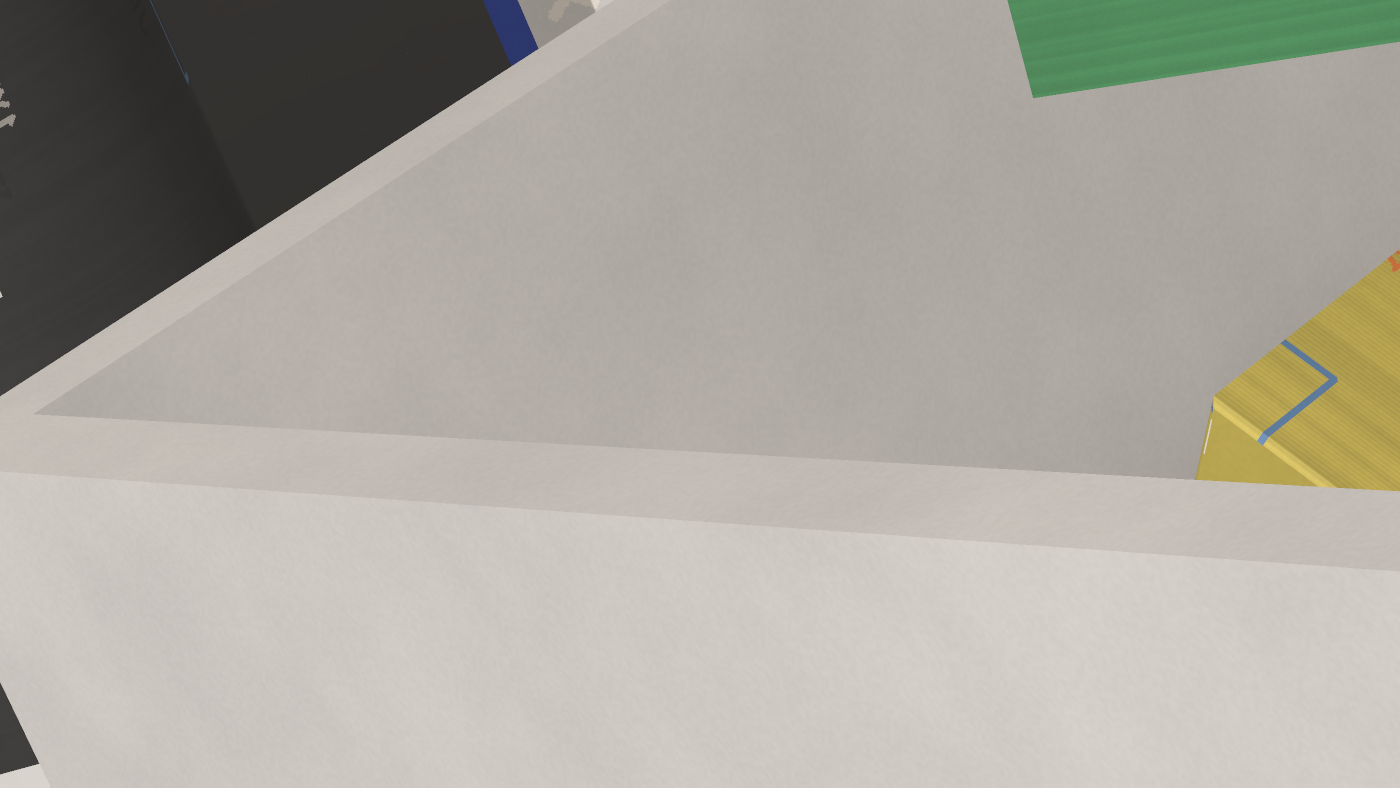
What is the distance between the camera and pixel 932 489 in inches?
23.72

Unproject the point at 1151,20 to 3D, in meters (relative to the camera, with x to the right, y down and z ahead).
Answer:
(0.051, -0.043, 0.688)

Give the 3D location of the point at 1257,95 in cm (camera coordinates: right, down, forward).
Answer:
(8.0, -4.3, 87.1)

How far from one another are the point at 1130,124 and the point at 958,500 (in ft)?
0.872

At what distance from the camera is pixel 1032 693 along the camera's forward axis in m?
0.592

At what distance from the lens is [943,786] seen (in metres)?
0.612

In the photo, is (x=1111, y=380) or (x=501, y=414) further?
(x=1111, y=380)

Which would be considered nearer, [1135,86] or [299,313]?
[299,313]

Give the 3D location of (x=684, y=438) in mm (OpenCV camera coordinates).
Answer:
(-2, 6, 809)

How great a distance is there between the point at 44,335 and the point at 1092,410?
14.9 cm

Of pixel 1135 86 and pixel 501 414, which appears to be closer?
pixel 501 414

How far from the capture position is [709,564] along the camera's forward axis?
623 mm

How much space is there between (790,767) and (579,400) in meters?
0.172

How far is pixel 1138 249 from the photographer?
33.76 inches

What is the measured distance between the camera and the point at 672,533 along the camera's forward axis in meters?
0.625

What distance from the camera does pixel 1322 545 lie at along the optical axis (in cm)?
55.1

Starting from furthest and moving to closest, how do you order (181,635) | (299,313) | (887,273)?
1. (887,273)
2. (299,313)
3. (181,635)

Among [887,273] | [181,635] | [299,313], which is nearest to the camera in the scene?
[181,635]

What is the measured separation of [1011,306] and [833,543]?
24.3cm

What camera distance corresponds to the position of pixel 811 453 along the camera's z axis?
32.37 inches

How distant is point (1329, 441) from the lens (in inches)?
25.80

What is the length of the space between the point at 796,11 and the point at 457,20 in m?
3.225
